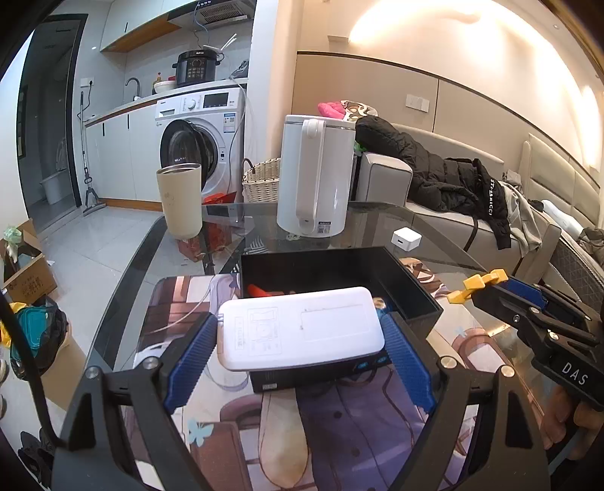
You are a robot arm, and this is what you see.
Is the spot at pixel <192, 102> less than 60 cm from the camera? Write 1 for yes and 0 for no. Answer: 0
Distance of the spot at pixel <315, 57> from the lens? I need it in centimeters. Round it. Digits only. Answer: 119
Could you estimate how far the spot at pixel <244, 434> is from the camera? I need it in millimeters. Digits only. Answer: 139
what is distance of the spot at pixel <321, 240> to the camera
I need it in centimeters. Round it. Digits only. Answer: 43
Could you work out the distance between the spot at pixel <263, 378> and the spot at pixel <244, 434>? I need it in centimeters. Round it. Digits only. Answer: 6
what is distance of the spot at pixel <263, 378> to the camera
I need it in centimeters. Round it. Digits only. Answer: 16
